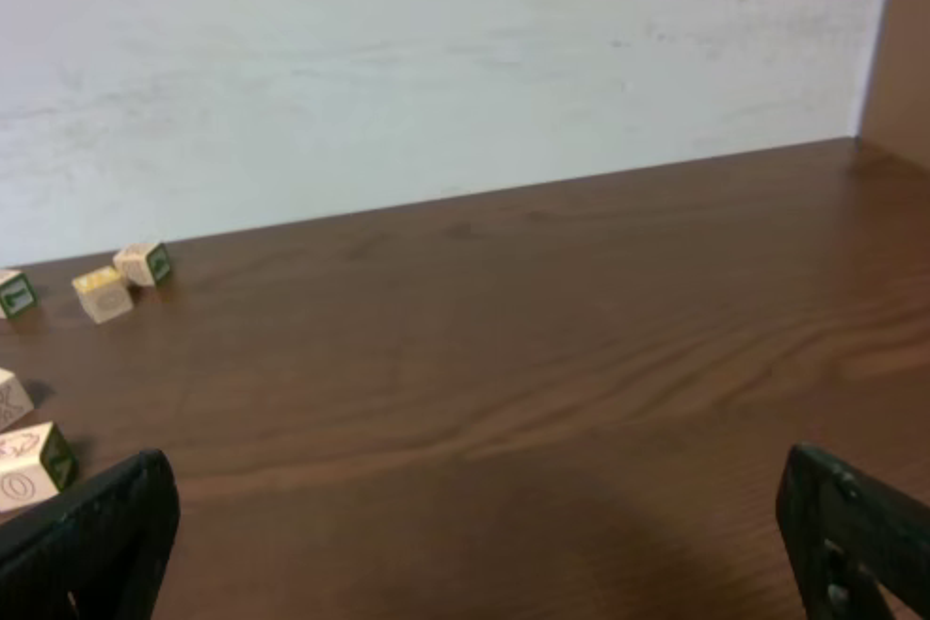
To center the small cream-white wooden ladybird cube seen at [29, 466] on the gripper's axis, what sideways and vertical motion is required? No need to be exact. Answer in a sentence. The gripper should go 23 cm left and 15 cm down.
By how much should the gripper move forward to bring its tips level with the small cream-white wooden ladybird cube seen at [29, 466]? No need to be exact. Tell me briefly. 17 cm or so.
